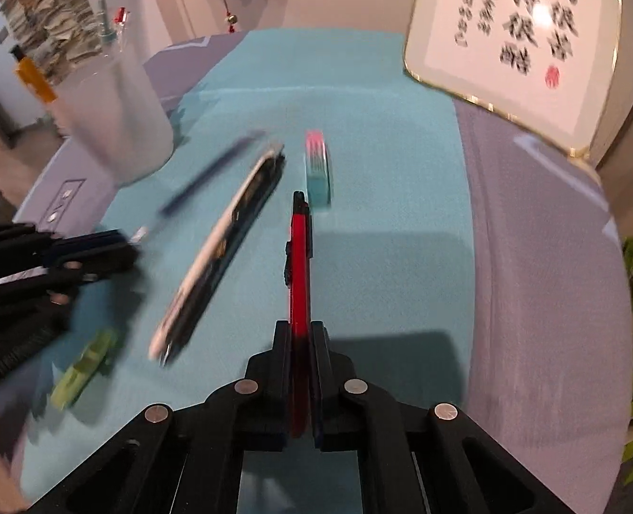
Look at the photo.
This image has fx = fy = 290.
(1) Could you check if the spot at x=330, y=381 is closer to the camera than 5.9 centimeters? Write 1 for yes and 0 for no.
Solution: 0
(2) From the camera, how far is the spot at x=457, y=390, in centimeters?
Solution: Estimated at 11.4 centimeters.
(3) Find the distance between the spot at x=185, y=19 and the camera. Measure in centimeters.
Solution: 47.6 centimeters.
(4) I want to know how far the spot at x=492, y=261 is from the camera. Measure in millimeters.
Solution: Close to 142 millimeters.
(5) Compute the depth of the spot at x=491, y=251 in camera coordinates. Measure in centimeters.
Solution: Its depth is about 14.5 centimeters.
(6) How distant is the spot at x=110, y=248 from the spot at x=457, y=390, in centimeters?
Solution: That's roughly 19.6 centimeters.
